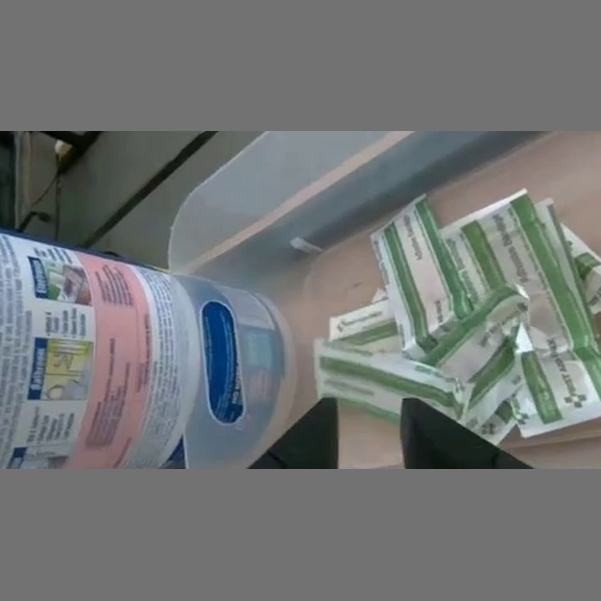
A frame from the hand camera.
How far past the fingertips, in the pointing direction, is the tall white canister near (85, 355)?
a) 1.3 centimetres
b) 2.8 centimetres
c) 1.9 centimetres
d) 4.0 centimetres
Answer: d
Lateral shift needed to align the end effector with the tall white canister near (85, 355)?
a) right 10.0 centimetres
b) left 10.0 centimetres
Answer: b
